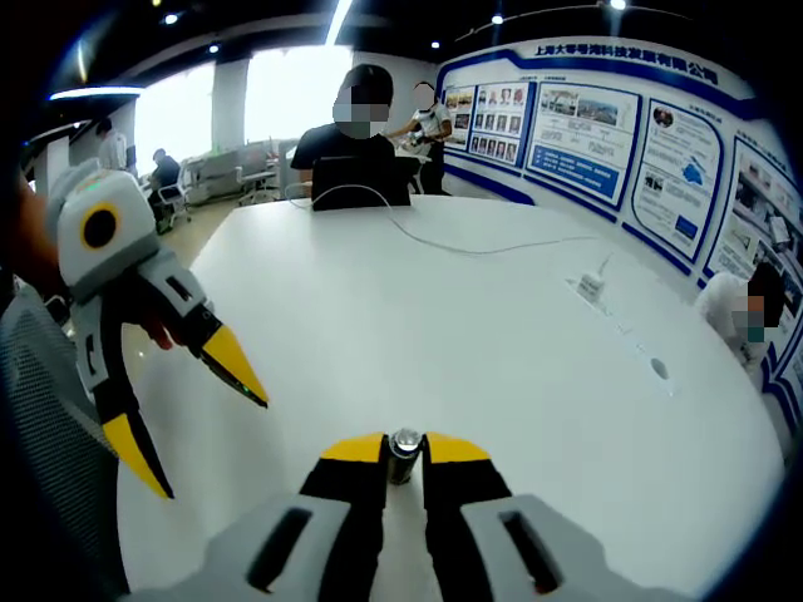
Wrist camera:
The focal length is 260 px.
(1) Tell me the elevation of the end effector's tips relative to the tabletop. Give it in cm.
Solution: 4.3 centimetres
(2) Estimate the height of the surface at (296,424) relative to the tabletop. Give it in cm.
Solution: 0.0 centimetres
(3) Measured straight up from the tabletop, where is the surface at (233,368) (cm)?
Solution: 7.1 centimetres
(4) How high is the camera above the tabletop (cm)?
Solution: 16.8 centimetres
